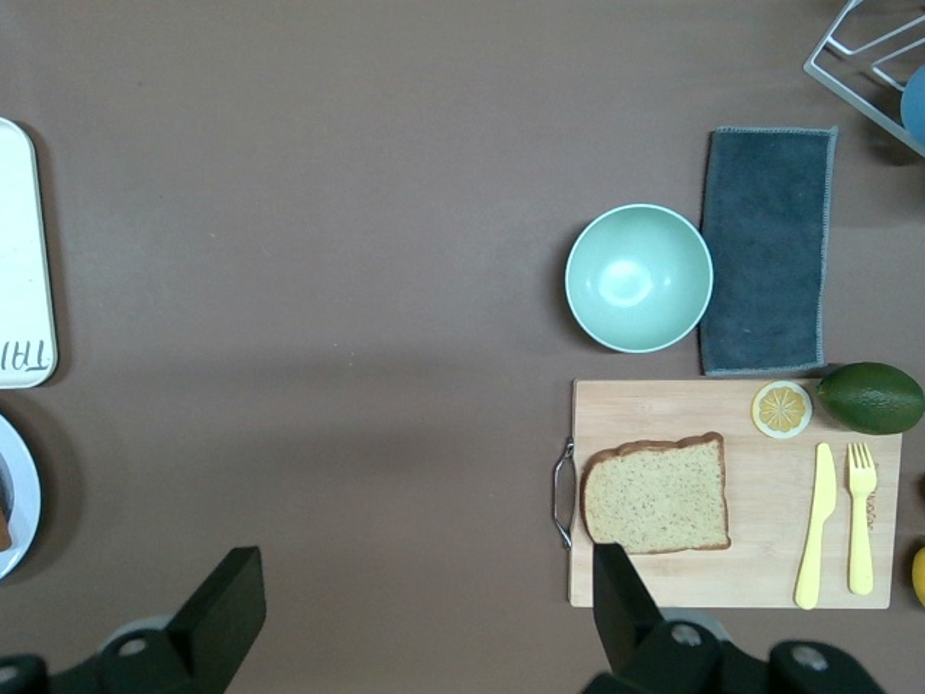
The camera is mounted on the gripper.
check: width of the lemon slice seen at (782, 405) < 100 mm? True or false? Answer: true
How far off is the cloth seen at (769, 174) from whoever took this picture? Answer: approx. 539 mm
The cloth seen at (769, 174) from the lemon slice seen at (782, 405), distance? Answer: approx. 227 mm
